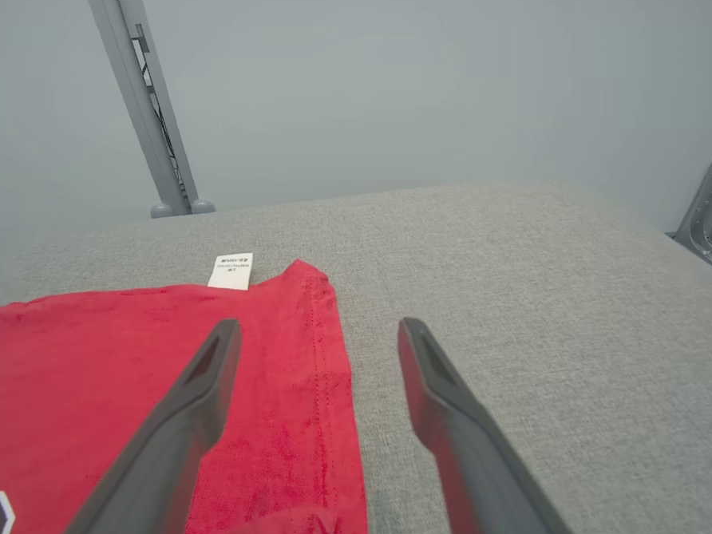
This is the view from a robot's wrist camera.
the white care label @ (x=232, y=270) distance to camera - 26.2 cm
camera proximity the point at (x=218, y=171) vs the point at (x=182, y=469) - The point at (x=182, y=469)
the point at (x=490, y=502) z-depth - 6.2 cm
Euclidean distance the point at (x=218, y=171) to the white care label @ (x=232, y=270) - 44.1 cm
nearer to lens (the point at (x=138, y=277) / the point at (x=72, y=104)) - The point at (x=138, y=277)
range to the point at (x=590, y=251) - 30.1 cm
